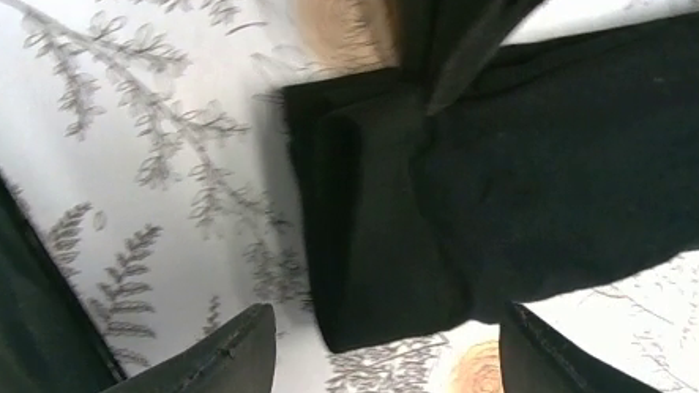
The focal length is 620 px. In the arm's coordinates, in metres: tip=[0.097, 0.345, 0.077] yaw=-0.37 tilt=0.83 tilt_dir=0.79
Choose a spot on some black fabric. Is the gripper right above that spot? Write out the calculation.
Black fabric: pixel (603, 153)
Going straight down, the gripper lands at: (335, 288)
Error right in the image: about 0.103 m
Error up in the image: about 0.040 m
Image right, in the arm's axes = (cos(yaw), sin(yaw)) = (cos(-0.37), sin(-0.37)) = (0.932, -0.362)
Image up, in the arm's axes = (-sin(yaw), cos(yaw)) = (0.362, 0.932)
Move = error right * image right + error up * image up = 0.103 * (0.932, -0.362) + 0.040 * (0.362, 0.932) = (0.110, 0.000) m
Target = tip + move = (0.097, 0.345) + (0.110, 0.000) = (0.207, 0.345) m
Distance to move = sqrt(0.110^2 + 0.000^2) = 0.110 m
Lined up (within 0.02 m)? 0.110 >= 0.02, so no
